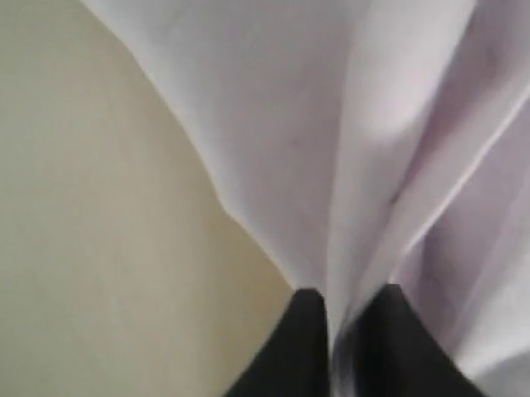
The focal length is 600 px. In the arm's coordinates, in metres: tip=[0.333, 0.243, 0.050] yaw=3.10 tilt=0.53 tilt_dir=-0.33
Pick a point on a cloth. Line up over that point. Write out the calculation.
Cloth: pixel (410, 90)
Going straight down, the gripper lands at: (403, 276)
Gap right in the picture ≈ -0.002 m
Gap up in the picture ≈ 0.046 m
Picture right, in the arm's axes = (cos(yaw), sin(yaw)) = (cos(3.10), sin(3.10)) = (-0.999, 0.042)
Picture up, in the arm's axes = (-sin(yaw), cos(yaw)) = (-0.042, -0.999)
Move = gap right × picture right + gap up × picture up = -0.002 × (-0.999, 0.042) + 0.046 × (-0.042, -0.999) = (0.000, -0.046) m
Target = tip + move = (0.333, 0.243) + (0.000, -0.046) = (0.333, 0.197) m
Length of the move = √(0.000² + (-0.046)²) = 0.046 m
Lined up before the move (within 0.02 m)? 0.046 ≥ 0.02, so no
